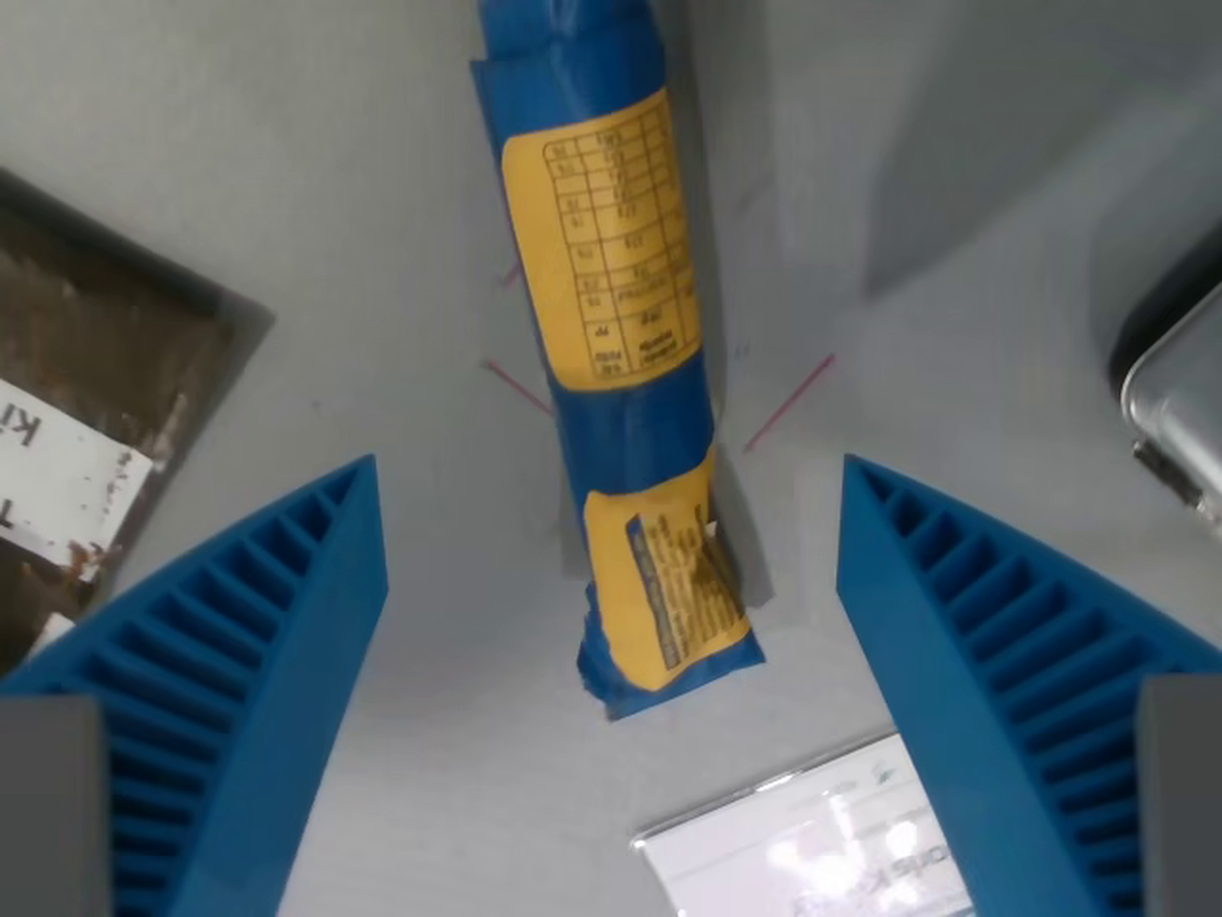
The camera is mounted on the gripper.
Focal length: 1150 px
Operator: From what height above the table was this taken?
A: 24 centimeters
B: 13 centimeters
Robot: A
